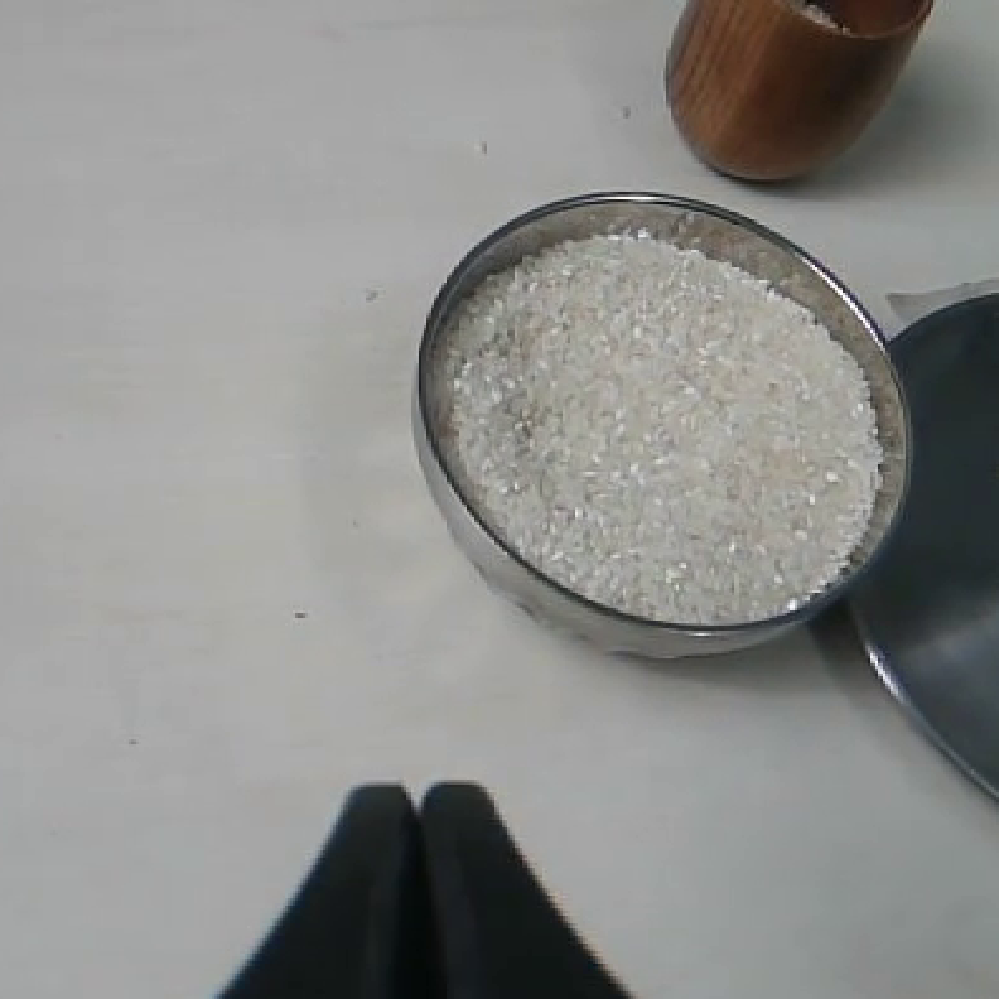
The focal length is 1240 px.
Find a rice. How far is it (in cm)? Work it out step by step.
Location: (662, 430)
Endpoints: (447, 326), (865, 535)
Size in pixels = √((865 − 447)² + (535 − 326)²) = 467 px
True size ≈ 12.8 cm
Depth = focal length × true size / size in pixels = 1240 × 12.8 / 467 = 34.0 cm
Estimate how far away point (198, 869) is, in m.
0.33
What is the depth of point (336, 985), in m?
0.08
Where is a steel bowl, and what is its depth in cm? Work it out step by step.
Location: (695, 225)
Endpoints: (414, 426), (909, 426)
Size in pixels = 909 − 414 = 495 px
True size ≈ 14.0 cm
Depth = focal length × true size / size in pixels = 1240 × 14.0 / 495 = 35.1 cm
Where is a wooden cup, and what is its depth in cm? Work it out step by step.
Location: (773, 89)
Endpoints: (667, 90), (889, 90)
Size in pixels = 889 − 667 = 222 px
True size ≈ 7.3 cm
Depth = focal length × true size / size in pixels = 1240 × 7.3 / 222 = 40.8 cm
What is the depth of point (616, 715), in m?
0.37
